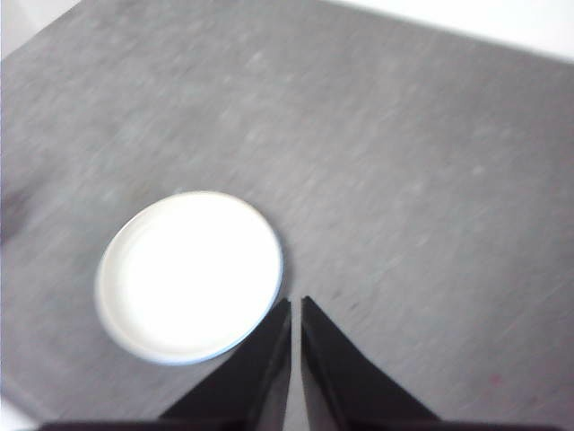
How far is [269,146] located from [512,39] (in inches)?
17.95

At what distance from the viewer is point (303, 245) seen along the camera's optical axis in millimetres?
510

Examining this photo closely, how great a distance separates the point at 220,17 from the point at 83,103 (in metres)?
0.303

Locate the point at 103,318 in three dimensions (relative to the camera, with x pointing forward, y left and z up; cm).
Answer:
(48.0, 22.5, -12.3)

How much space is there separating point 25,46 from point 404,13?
719 millimetres

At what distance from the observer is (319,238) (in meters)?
0.514

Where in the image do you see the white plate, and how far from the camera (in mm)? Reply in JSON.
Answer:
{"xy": [190, 276], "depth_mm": 490}

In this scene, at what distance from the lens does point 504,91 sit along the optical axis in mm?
633

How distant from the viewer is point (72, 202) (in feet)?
1.870

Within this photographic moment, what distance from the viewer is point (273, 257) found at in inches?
19.40

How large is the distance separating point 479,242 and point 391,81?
307 millimetres

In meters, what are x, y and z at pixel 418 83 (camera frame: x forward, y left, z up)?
(0.654, -0.200, 0.210)

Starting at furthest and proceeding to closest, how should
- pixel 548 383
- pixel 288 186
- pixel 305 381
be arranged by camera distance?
pixel 288 186, pixel 548 383, pixel 305 381

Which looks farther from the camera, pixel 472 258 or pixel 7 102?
pixel 7 102

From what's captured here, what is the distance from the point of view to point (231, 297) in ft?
1.552

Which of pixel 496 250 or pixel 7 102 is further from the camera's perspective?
pixel 7 102

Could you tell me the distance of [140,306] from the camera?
0.473m

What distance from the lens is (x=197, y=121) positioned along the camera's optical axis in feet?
2.097
